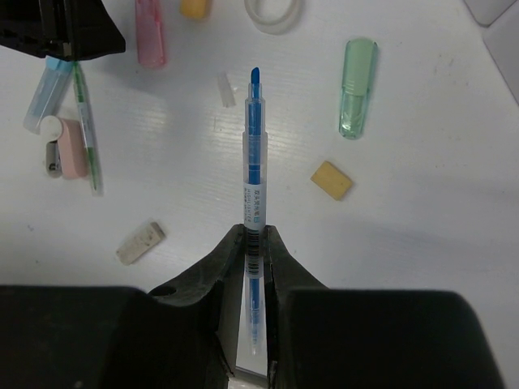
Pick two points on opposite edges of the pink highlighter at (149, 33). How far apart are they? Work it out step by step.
True span ≈ 2.7 cm
Edge pixels: (136, 35), (162, 33)
Span in the image = √((162 - 136)² + (35 - 33)²) = 26 px
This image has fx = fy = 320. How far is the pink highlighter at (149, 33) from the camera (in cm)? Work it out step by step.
Depth = focal length · true span / span in the image = 320 · 2.7 / 26 = 33.2 cm
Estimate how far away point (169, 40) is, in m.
0.317
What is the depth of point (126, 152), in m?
0.336
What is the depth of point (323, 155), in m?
0.297
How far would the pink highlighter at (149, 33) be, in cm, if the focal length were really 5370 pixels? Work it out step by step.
Depth = focal length · true span / span in the image = 5370 · 2.7 / 26 = 557.7 cm
